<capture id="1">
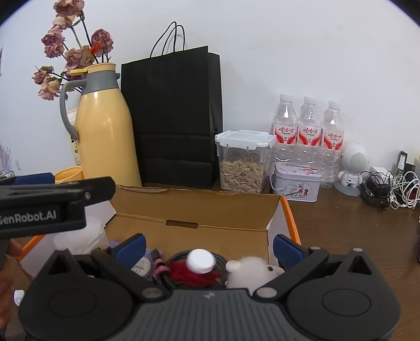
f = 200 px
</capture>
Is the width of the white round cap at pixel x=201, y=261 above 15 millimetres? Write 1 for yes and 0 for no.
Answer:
1
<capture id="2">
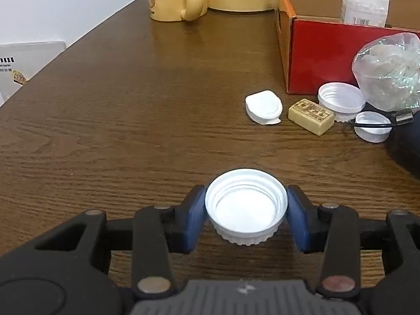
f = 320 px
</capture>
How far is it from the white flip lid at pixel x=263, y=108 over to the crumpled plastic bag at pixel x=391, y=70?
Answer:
101 millimetres
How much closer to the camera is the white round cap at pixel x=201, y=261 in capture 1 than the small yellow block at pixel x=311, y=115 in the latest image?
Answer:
33 millimetres
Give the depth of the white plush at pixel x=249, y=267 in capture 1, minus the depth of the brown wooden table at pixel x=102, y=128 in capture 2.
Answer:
-53 millimetres
